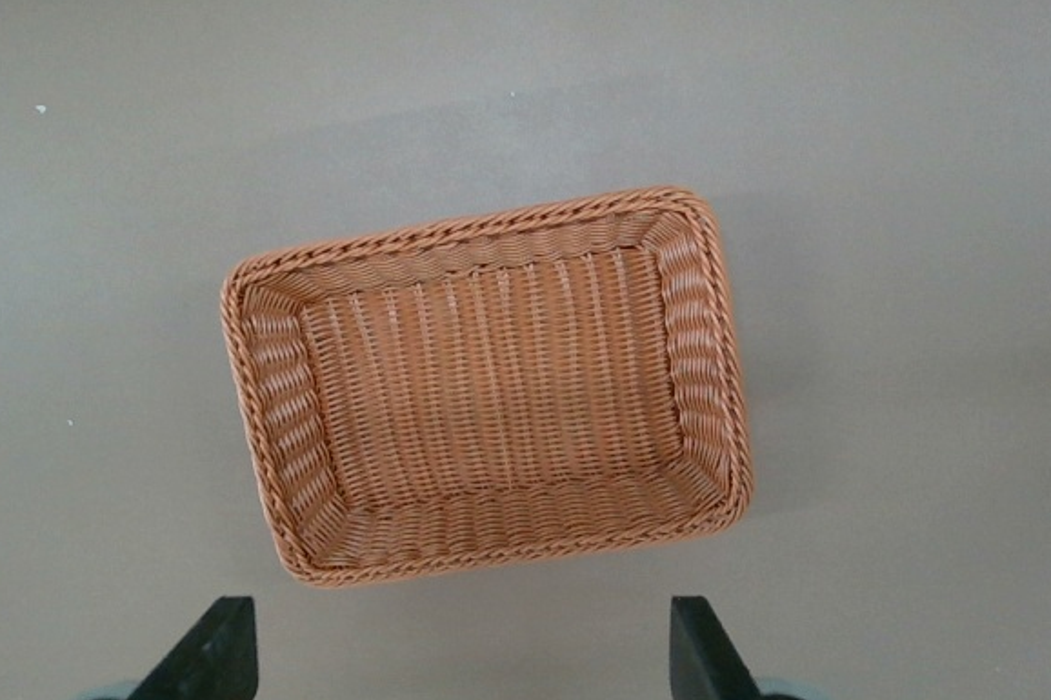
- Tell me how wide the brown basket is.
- Just about 0.338 meters.
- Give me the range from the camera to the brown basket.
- Around 0.542 meters.
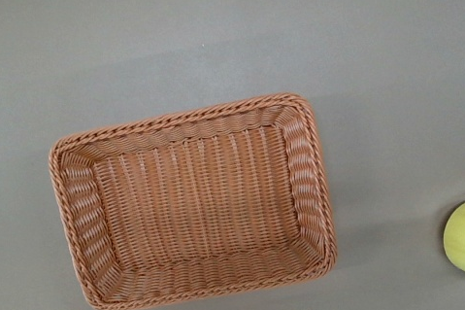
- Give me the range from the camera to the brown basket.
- Around 0.540 meters.
